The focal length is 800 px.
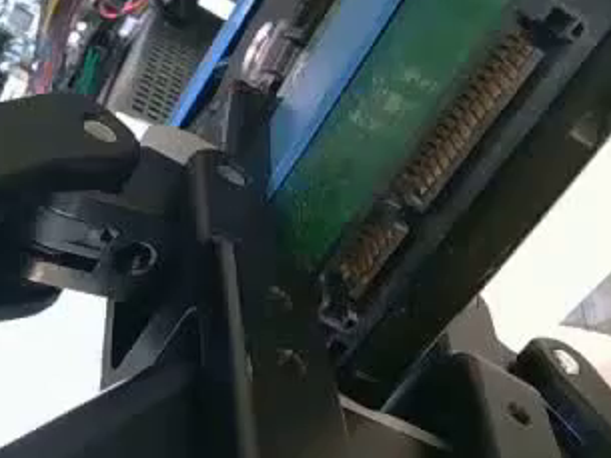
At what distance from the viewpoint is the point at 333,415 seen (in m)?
0.080

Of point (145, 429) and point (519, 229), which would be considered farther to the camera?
point (519, 229)

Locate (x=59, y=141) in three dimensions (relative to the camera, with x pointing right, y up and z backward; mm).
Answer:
(-31, 11, -98)

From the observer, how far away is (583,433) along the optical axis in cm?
11.2

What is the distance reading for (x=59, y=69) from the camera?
374mm

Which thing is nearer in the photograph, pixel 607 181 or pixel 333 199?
pixel 333 199

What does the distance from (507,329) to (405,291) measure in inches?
19.74

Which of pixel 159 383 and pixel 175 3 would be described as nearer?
pixel 159 383

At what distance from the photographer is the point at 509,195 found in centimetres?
10.1

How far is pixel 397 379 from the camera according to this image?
0.375 feet

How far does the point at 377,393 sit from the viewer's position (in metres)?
0.115

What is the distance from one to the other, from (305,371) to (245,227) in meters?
0.025

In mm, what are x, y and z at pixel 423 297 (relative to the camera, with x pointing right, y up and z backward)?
(16, -9, -109)

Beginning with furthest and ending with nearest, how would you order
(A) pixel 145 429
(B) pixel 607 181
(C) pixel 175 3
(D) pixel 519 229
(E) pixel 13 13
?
(B) pixel 607 181
(E) pixel 13 13
(C) pixel 175 3
(D) pixel 519 229
(A) pixel 145 429

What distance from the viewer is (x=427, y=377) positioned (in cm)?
11.2

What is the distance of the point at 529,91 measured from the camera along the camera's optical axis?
97mm

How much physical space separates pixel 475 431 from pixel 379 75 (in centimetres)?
5.3

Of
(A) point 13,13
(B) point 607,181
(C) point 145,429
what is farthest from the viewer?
(B) point 607,181

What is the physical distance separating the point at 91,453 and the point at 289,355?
2.3 centimetres

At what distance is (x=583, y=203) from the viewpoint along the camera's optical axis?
1.726 feet

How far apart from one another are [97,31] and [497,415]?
33.0 cm

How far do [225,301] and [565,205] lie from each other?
0.475 m

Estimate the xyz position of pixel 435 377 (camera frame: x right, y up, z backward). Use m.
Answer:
(0.018, -0.020, -0.110)
